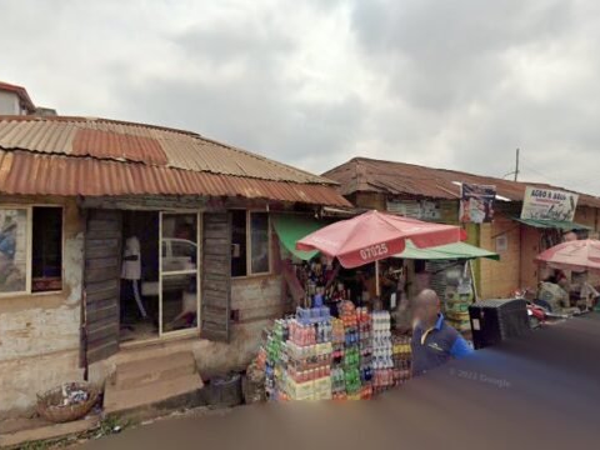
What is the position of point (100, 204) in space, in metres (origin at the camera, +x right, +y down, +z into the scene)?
(-3.33, -0.35, 6.13)

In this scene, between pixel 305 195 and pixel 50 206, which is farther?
pixel 305 195

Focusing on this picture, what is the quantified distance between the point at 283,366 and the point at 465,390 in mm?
4854

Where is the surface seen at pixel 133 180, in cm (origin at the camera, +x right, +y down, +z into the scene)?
(-279, -75, 610)

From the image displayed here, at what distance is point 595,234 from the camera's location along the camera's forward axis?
15.8 m

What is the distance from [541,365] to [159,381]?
6.23 meters

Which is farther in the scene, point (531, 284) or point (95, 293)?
point (531, 284)

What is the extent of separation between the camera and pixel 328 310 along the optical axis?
5765 mm

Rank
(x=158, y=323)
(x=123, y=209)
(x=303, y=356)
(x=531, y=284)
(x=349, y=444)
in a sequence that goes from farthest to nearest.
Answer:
(x=531, y=284) → (x=158, y=323) → (x=123, y=209) → (x=303, y=356) → (x=349, y=444)

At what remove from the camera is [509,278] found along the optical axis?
12.5 meters

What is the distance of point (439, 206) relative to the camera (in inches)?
411

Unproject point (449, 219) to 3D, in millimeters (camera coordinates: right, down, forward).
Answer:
(4753, -177, 10710)

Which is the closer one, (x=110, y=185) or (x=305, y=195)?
(x=110, y=185)

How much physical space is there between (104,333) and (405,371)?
5282 millimetres

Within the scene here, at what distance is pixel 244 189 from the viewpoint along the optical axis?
22.5ft

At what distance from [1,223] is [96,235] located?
4.31 ft

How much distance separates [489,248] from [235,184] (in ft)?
31.0

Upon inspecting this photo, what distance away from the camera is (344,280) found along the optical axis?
7.96 meters

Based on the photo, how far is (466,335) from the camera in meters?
8.90

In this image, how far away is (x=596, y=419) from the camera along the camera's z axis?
1.04 metres

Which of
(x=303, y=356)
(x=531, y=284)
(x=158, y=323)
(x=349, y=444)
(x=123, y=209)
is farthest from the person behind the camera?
(x=531, y=284)

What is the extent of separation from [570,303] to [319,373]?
33.4ft

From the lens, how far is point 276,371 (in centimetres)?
594
